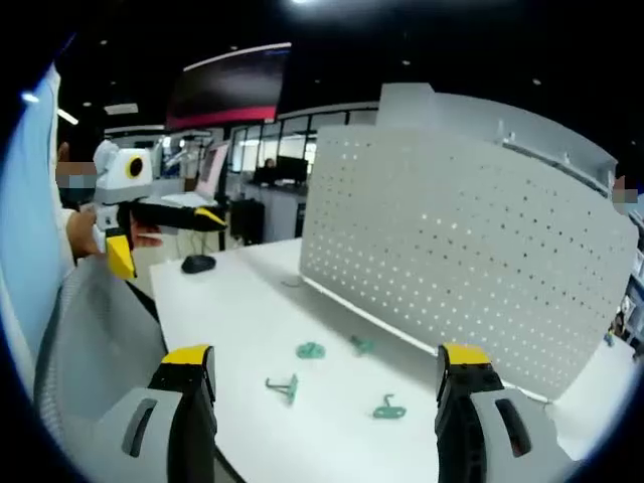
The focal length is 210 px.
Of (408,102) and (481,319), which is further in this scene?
(408,102)

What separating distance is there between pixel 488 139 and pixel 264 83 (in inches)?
104.15

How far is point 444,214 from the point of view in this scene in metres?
0.294

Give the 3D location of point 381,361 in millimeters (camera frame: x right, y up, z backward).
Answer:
(94, -188, -313)

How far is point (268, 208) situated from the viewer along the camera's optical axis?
2583mm

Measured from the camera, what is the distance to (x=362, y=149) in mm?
368

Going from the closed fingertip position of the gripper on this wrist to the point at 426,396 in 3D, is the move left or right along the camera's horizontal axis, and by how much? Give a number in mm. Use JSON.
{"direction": "right", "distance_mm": 141}

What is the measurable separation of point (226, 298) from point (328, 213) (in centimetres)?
28.2

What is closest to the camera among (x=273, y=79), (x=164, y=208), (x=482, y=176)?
(x=164, y=208)

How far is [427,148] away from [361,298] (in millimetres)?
312

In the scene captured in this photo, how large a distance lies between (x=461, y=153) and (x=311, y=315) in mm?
396

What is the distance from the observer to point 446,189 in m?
0.284

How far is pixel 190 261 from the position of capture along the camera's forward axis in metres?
0.459

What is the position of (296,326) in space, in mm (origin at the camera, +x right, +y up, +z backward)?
(-54, -142, -372)

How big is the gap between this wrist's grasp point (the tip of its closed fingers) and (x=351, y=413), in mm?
183

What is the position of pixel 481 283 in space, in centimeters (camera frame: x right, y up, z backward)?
(24.3, -5.3, -26.6)

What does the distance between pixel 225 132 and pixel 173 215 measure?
720mm

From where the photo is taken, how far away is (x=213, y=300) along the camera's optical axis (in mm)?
390

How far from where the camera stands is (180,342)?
263 mm

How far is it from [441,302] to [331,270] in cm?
24.4

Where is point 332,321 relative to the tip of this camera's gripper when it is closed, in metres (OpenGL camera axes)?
(0.002, -0.087, -0.275)

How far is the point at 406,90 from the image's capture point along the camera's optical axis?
2.195m

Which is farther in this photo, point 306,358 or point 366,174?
point 366,174

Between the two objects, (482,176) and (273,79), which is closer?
(482,176)

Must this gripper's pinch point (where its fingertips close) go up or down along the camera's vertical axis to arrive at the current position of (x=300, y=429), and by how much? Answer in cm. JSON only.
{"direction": "down", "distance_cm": 15.9}

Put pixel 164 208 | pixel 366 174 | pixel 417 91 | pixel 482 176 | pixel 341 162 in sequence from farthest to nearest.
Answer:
pixel 417 91 > pixel 341 162 > pixel 366 174 > pixel 482 176 > pixel 164 208

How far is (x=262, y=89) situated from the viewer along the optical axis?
0.565 m
